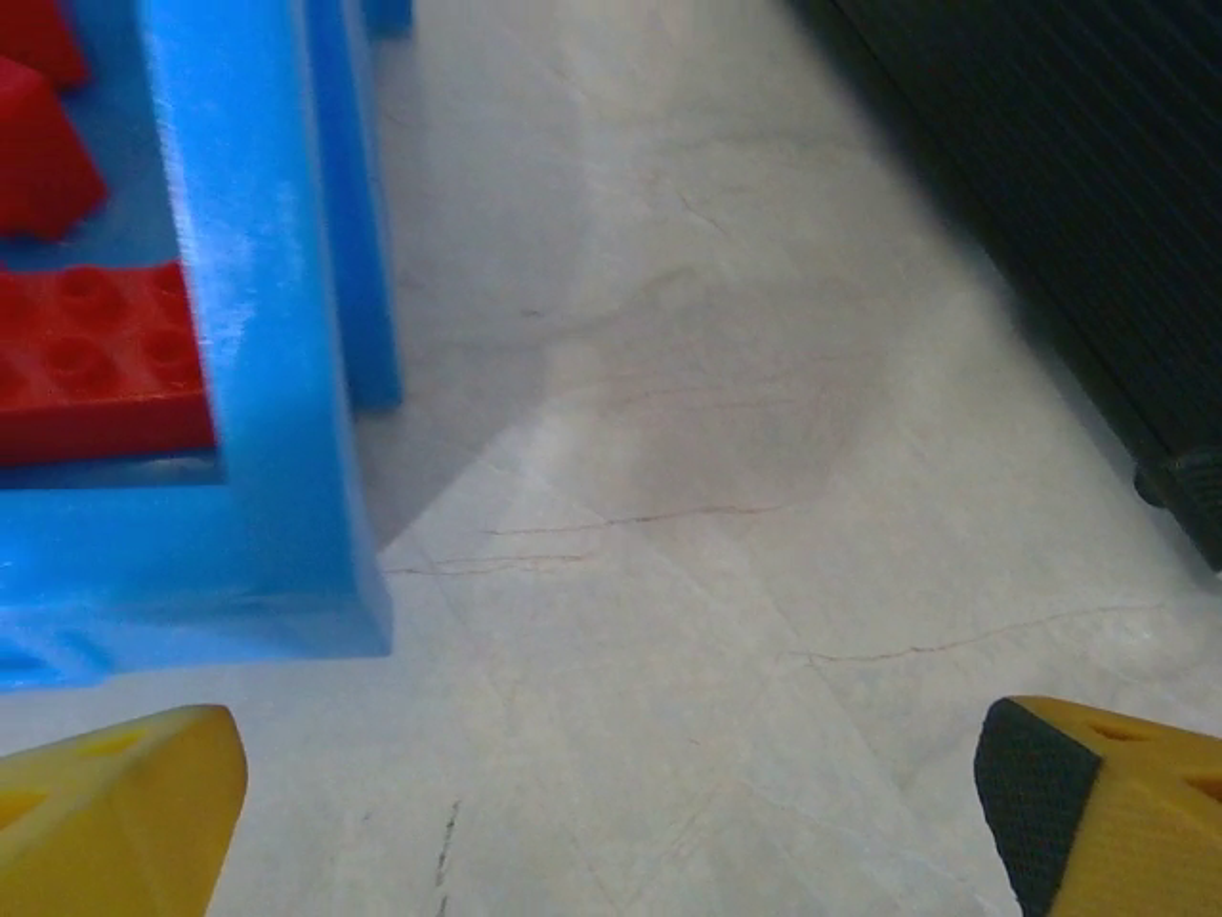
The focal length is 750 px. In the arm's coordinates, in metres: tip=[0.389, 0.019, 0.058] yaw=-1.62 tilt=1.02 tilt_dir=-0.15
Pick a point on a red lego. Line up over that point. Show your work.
Red lego: at (100, 358)
Going straight down, the gripper lands at: (576, 795)
Offset right in the picture ≈ -0.076 m
Offset up in the picture ≈ 0.052 m
Picture right, in the arm's axes = (cos(yaw), sin(yaw)) = (cos(-1.62), sin(-1.62)) = (-0.049, -0.999)
Picture up, in the arm's axes = (-sin(yaw), cos(yaw)) = (0.999, -0.049)
Move = offset right × picture right + offset up × picture up = -0.076 × (-0.049, -0.999) + 0.052 × (0.999, -0.049) = (0.056, 0.073) m
Target = tip + move = (0.389, 0.019) + (0.056, 0.073) = (0.445, 0.092) m
Distance to move = √(0.056² + 0.073²) = 0.092 m
Lined up before the move (within 0.02 m)? 0.092 ≥ 0.02, so no
